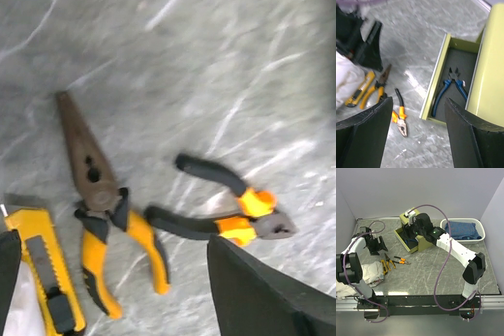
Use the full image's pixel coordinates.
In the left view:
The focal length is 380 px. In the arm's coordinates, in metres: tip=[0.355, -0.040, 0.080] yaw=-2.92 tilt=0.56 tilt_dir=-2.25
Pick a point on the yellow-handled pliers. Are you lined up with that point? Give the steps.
Yellow-handled pliers: pixel (108, 216)
Going straight down, the gripper lands at: (61, 169)
Gap right in the image ≈ 0.023 m
Gap up in the image ≈ -0.032 m
Image right, in the arm's axes = (cos(yaw), sin(yaw)) = (cos(-2.92), sin(-2.92)) = (-0.976, -0.220)
Image up, in the arm's axes = (-sin(yaw), cos(yaw)) = (0.220, -0.976)
Move = gap right × image right + gap up × image up = 0.023 × (-0.976, -0.220) + (-0.032) × (0.220, -0.976) = (-0.029, 0.026) m
Goal = tip + move = (0.355, -0.040) + (-0.029, 0.026) = (0.326, -0.014) m
Length of the move = √((-0.029)² + 0.026²) = 0.039 m
Lined up (within 0.02 m)? 0.039 ≥ 0.02, so no
